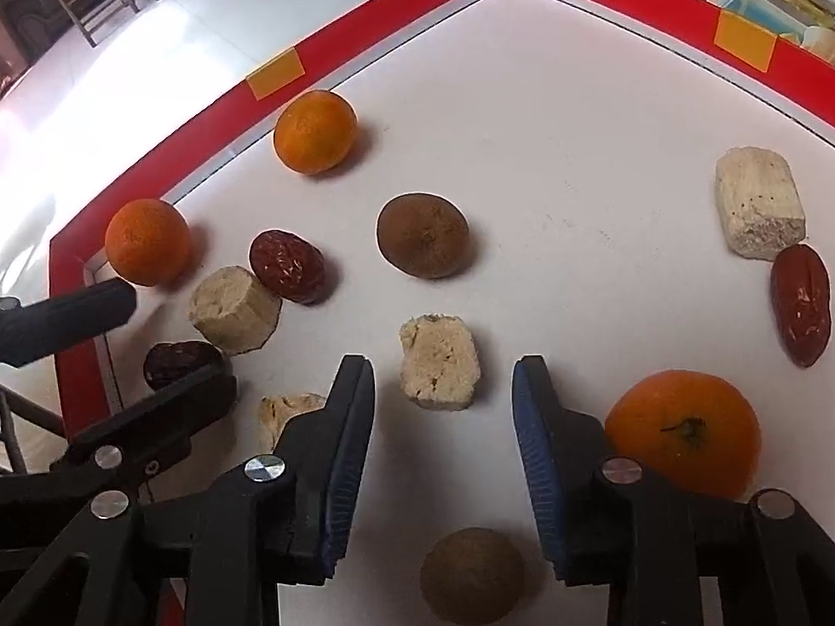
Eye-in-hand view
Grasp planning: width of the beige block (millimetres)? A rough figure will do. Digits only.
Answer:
20
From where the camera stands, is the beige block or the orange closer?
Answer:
orange
